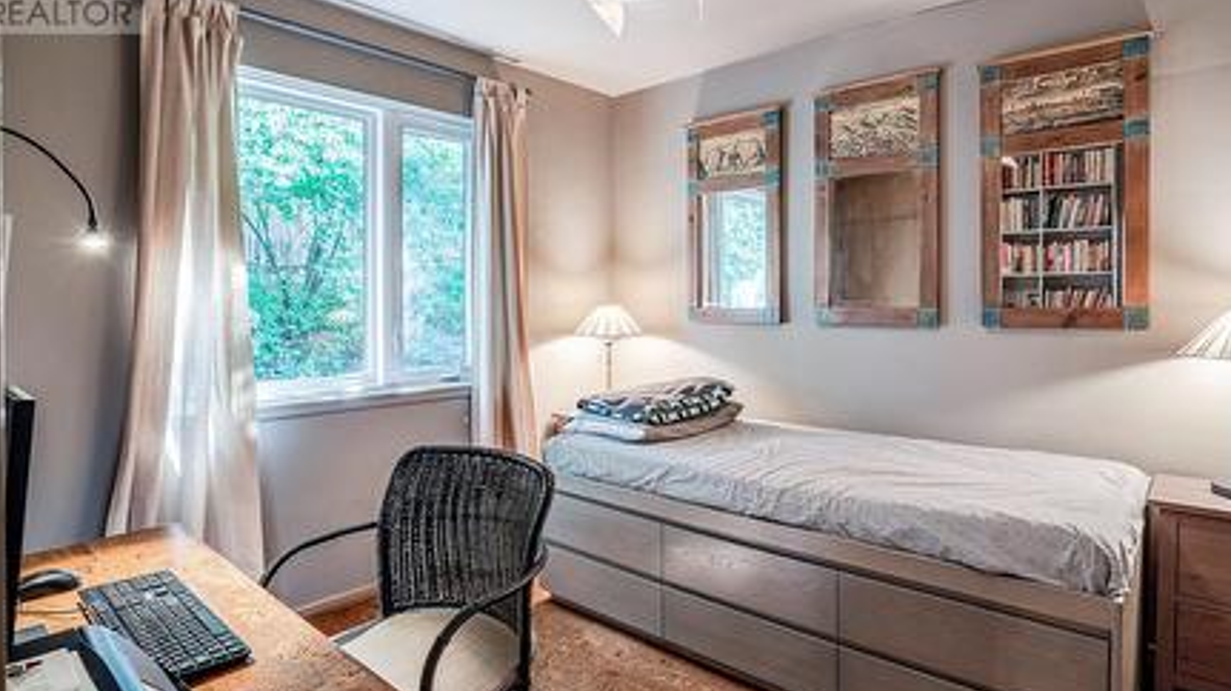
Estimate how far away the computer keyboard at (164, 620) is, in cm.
124.0
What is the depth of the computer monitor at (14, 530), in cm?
92.7
